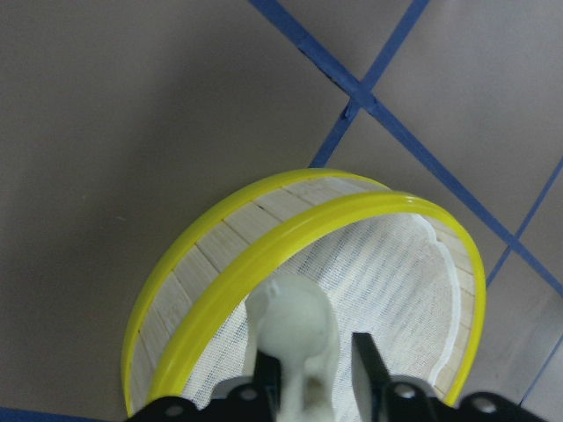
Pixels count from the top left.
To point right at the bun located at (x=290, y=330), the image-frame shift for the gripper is up.
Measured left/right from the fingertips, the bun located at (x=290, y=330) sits 10 mm left.
